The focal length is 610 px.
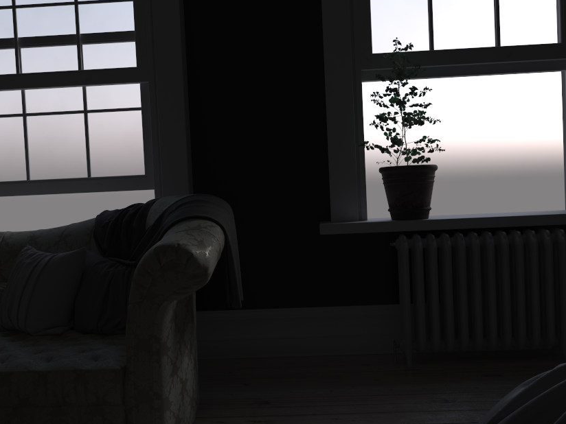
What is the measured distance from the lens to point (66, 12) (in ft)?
13.5

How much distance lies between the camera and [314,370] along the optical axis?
3.81 metres

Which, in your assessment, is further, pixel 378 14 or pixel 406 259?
pixel 378 14

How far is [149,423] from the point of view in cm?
254

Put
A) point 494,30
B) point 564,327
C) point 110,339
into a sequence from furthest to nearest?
point 494,30 → point 564,327 → point 110,339

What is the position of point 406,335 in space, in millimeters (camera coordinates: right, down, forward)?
(766, 766, 3743)

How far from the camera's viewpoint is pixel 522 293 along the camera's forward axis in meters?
3.68

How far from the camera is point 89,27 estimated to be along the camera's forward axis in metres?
4.11

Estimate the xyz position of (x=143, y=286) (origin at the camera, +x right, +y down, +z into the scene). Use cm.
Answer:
(-58, 31, 253)

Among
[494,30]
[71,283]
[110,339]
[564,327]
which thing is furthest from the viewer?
[494,30]

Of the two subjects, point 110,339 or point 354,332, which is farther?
point 354,332

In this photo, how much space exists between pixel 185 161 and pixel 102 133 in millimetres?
644

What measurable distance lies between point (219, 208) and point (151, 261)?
0.59m

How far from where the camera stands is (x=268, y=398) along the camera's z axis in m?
3.32

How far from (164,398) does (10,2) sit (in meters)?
3.02

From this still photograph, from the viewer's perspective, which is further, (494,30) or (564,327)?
(494,30)

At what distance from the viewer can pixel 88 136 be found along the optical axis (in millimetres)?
4199

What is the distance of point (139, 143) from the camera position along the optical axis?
417cm

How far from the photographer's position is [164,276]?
2513 millimetres

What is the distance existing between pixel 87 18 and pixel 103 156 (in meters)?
0.92

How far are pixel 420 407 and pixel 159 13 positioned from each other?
9.55ft

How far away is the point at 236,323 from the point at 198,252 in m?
1.77

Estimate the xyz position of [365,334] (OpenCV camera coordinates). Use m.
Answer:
(0.56, 0.83, 4.11)
